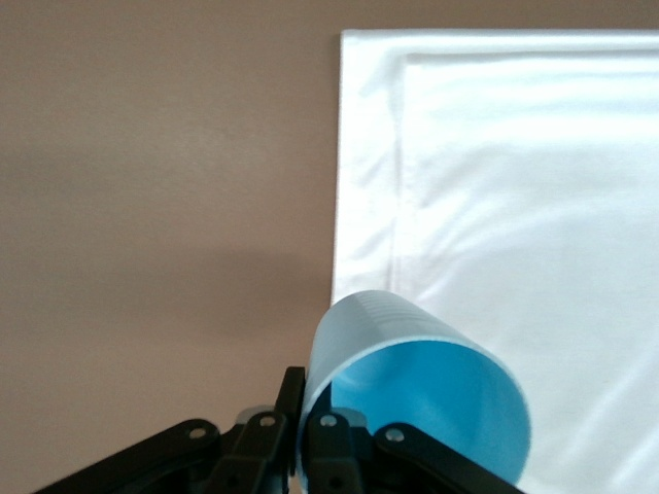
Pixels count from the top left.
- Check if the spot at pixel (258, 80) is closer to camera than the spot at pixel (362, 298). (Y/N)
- N
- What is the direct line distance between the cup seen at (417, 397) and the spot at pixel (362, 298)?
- 5.4 cm
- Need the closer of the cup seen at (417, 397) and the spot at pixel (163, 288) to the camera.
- the cup seen at (417, 397)
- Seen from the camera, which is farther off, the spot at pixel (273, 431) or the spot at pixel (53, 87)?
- the spot at pixel (53, 87)
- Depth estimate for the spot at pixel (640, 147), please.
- 26.6 cm
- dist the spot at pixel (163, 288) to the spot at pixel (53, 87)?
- 16.2 cm
